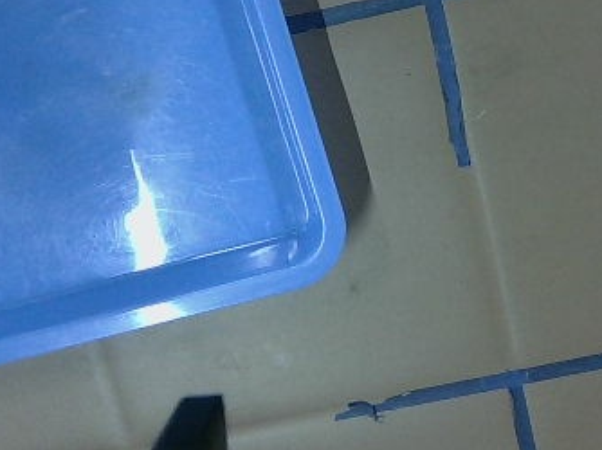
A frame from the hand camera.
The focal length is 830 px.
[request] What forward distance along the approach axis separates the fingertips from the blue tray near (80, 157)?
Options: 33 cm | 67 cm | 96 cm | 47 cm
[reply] 33 cm
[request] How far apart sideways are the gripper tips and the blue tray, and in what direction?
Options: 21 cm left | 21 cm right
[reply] 21 cm left
